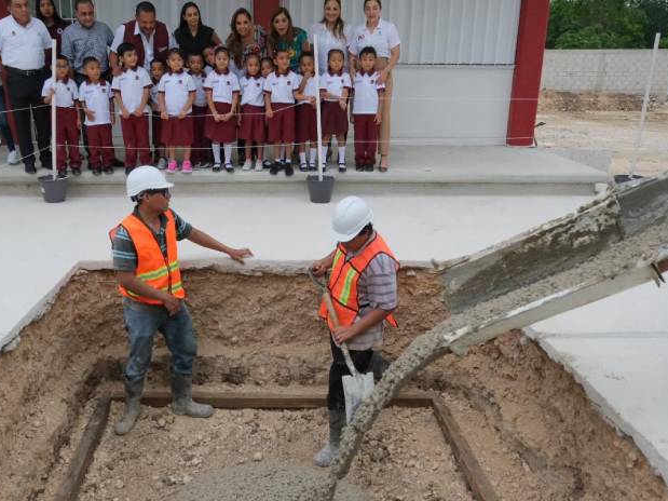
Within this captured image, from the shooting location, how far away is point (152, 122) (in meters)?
7.00

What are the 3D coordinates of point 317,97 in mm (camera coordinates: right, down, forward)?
(-160, -1501, 6291)

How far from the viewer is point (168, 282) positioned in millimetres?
3944

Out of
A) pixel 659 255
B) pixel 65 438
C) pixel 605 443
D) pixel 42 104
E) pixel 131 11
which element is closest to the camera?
pixel 659 255

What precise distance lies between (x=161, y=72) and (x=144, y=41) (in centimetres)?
41

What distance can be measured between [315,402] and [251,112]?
326 centimetres

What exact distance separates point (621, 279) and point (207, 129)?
492 centimetres

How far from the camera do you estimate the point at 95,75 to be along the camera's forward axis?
635 cm

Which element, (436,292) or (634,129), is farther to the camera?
(634,129)

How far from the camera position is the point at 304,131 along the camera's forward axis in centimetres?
685

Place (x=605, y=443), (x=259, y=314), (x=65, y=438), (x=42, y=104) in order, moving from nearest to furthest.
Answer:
(x=605, y=443) < (x=65, y=438) < (x=259, y=314) < (x=42, y=104)

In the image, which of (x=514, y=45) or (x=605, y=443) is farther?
(x=514, y=45)

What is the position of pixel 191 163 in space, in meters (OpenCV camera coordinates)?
(-1.56, -0.95, 6.98)

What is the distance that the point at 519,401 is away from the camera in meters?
4.20

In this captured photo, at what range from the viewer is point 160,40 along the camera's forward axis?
6.66m

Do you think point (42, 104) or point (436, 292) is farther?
point (42, 104)

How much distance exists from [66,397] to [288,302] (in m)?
1.68

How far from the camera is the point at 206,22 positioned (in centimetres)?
797

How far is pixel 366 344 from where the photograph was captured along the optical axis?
361cm

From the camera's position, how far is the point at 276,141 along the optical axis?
679cm

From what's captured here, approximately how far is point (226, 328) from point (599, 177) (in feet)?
14.8

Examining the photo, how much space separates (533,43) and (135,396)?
22.3ft

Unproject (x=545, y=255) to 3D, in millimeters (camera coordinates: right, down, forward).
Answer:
(1231, 28, 3751)
